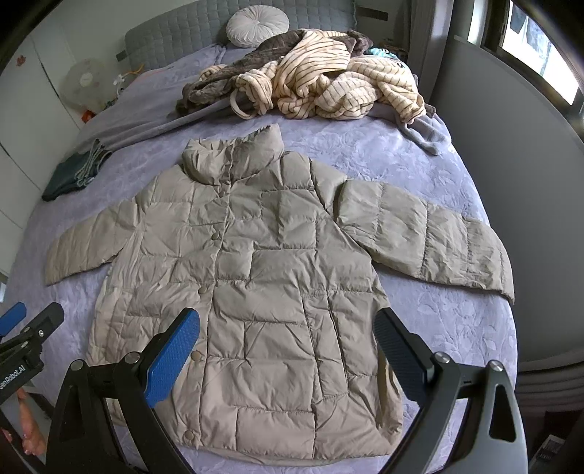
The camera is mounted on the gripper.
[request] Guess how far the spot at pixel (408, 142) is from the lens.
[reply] around 0.485m
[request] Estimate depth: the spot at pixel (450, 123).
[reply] around 0.931m
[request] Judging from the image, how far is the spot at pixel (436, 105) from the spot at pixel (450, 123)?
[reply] around 0.186m
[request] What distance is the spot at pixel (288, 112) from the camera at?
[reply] around 0.573m
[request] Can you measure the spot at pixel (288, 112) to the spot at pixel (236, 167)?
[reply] around 0.292m
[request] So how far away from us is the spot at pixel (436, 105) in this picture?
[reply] around 0.990m
